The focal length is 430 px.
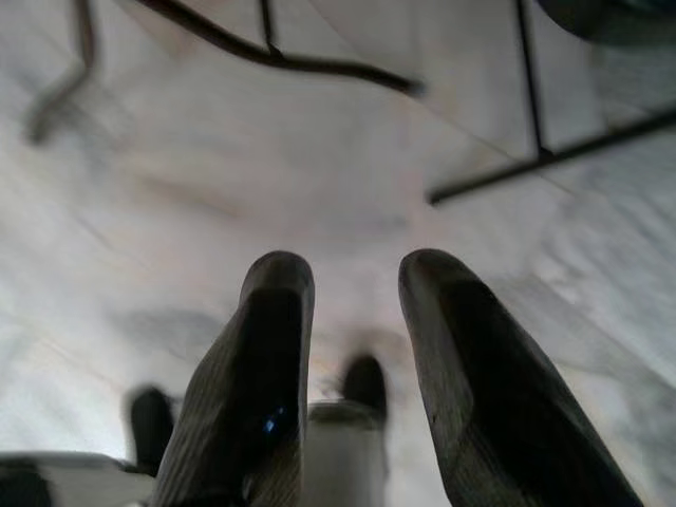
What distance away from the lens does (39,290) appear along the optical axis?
2.324 feet

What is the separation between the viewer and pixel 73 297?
27.58 inches

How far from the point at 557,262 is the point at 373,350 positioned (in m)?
0.32

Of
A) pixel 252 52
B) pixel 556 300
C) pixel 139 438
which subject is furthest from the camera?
pixel 556 300

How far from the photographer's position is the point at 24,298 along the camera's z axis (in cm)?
71.2

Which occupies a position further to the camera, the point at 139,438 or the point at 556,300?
the point at 556,300

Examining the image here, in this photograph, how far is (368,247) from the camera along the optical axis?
66.1 centimetres

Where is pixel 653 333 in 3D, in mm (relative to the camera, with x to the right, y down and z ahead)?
(480, 124, 646)

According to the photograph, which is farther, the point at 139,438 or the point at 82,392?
the point at 82,392

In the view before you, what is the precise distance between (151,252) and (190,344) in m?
0.16

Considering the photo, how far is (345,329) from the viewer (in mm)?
657

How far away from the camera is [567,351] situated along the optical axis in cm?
65.2

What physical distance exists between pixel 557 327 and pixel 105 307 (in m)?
0.72

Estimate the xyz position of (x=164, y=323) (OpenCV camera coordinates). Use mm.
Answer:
(-276, 114, 670)

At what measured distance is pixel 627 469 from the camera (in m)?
0.64

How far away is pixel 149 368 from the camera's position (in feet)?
2.17

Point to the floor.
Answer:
(212, 190)

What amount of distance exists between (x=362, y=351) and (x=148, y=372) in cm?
33.6
